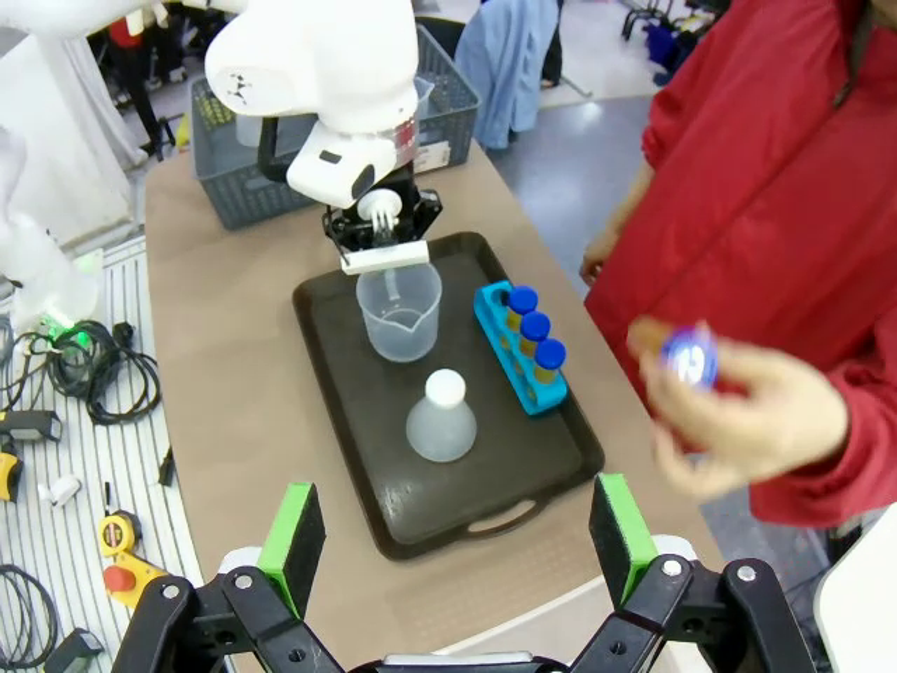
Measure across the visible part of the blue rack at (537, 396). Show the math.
Real size: about 17.4 cm
Opposite edges: (487, 286), (551, 409)
Size in the image = sqrt((551 - 487)^2 + (409 - 286)^2) = 139 px
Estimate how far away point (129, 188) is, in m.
1.902
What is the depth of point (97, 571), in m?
0.616
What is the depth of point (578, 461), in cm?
60.1
